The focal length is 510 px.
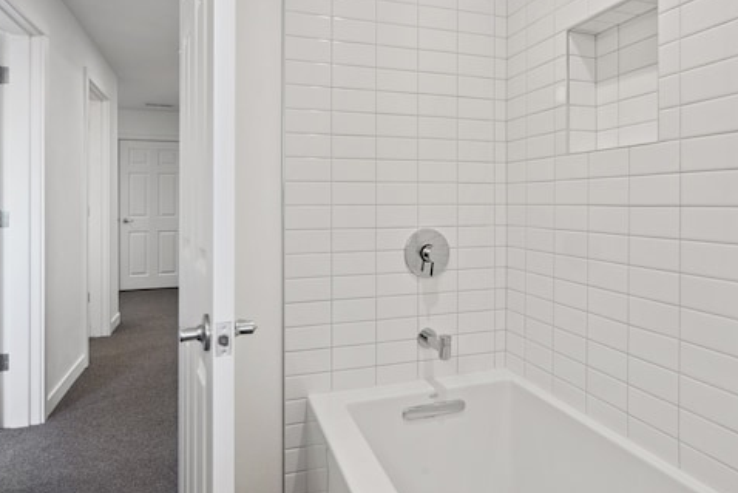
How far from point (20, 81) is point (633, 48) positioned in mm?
3089

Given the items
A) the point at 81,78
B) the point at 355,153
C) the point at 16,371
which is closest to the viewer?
the point at 355,153

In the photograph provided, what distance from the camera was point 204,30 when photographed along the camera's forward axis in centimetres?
115

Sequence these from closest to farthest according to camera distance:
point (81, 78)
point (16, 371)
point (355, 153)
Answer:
point (355, 153)
point (16, 371)
point (81, 78)

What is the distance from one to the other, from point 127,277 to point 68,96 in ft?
13.7

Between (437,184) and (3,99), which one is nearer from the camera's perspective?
(437,184)

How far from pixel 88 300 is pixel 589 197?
13.9 feet

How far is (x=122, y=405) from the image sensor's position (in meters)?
3.20

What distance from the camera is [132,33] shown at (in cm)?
417

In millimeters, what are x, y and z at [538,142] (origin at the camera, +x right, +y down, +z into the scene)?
(600, -364, 1791)

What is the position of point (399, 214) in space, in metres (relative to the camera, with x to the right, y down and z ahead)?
(0.11, -0.12, 1.87)

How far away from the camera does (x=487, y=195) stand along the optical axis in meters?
1.97

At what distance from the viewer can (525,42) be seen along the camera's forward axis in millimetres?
1869

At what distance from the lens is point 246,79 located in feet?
5.76

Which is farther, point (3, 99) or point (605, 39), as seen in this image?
point (3, 99)

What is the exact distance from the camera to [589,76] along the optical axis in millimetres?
1672

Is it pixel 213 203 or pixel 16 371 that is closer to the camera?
pixel 213 203

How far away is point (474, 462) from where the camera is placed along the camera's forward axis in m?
1.79

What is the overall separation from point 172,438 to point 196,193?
1.95m

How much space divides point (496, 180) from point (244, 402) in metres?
1.24

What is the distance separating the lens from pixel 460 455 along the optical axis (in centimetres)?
179

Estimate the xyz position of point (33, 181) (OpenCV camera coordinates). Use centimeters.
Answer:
(-186, -35, 296)

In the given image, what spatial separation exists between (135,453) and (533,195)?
2270mm
